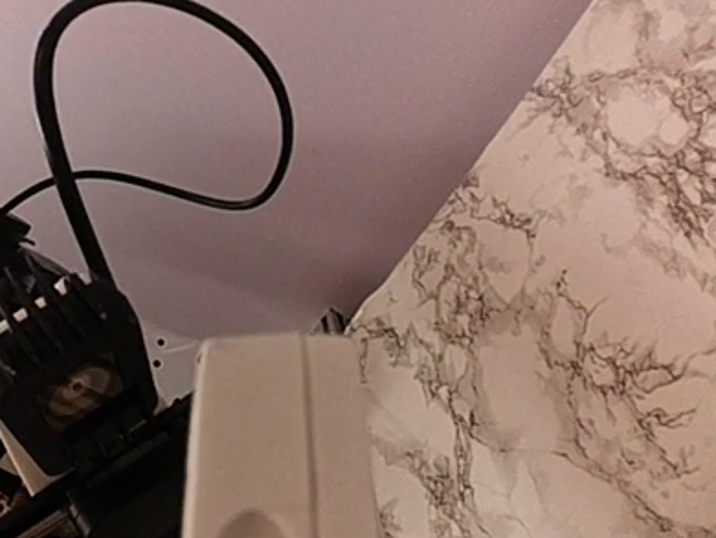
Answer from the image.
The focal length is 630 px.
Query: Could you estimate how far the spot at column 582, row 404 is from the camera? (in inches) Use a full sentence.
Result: Measured from the camera, the spot at column 582, row 404 is 14.1 in away.
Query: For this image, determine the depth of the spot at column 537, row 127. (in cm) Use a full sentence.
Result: From the lens, the spot at column 537, row 127 is about 58.3 cm away.
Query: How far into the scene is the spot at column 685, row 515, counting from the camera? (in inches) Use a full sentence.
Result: From the viewpoint of this photo, the spot at column 685, row 515 is 10.1 in away.
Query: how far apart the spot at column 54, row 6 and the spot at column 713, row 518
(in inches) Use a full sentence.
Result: The estimated distance from the spot at column 713, row 518 to the spot at column 54, row 6 is 27.9 in.
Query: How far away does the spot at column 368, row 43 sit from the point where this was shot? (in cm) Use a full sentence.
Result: The z-distance from the camera to the spot at column 368, row 43 is 65.3 cm.
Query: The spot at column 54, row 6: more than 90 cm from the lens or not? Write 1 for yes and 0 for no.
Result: 0
